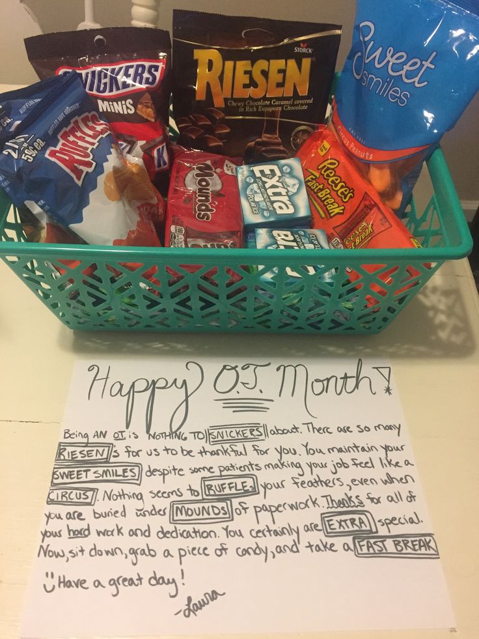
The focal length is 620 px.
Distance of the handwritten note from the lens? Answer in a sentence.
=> Looking through the camera, the handwritten note is about 13.3 in away.
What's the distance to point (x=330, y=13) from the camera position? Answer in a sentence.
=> Point (x=330, y=13) has a depth from the camera of 17.8 in.
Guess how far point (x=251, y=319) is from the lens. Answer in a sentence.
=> From the look of it, point (x=251, y=319) is 15.0 in from the camera.
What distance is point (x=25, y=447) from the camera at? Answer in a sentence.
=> The camera sees point (x=25, y=447) at a depth of 14.0 in.
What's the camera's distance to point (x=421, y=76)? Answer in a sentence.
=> From the viewpoint of this photo, point (x=421, y=76) is 14.3 in away.
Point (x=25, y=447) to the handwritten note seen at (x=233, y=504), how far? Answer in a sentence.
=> The straight-line distance between point (x=25, y=447) and the handwritten note seen at (x=233, y=504) is 4.8 in.
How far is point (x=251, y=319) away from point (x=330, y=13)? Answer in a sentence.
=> The estimated distance from point (x=330, y=13) to point (x=251, y=319) is 9.5 in.
